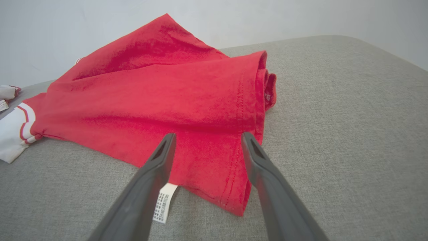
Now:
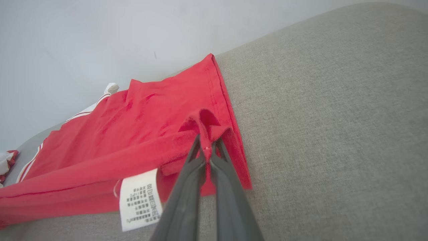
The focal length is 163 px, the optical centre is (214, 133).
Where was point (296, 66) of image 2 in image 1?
[294, 49]
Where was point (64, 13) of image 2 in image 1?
out of view
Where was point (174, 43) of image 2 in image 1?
[197, 27]
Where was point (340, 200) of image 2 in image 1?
[320, 97]
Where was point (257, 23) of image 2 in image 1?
[264, 31]
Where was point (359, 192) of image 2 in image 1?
[330, 94]
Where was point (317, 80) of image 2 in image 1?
[308, 56]
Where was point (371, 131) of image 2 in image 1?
[337, 75]
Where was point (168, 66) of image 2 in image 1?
hidden
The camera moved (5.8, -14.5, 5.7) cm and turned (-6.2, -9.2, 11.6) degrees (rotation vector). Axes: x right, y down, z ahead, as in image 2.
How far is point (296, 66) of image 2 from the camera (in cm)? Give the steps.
In image 1: (294, 49)
Lens distortion: small
Corrected for the turn = (294, 49) rotated by (6.2, 9.2, -11.6) degrees = (313, -5)
Parallax in y = -5 − 66 = -71 px
Pixels from centre = -5 − 133 = -138 px
Depth = (focal length × move down − pixels from centre × move ahead) / parallax = (163 × (-14.5) − (-138) × 5.7) / (-71) = (-2363.5 − (-786.6)) / (-71) = -1576.9 / (-71) = 22.2 cm
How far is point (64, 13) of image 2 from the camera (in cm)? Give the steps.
In image 1: out of view, so can't triangulate
Depth by eye ≈ 36.6 cm
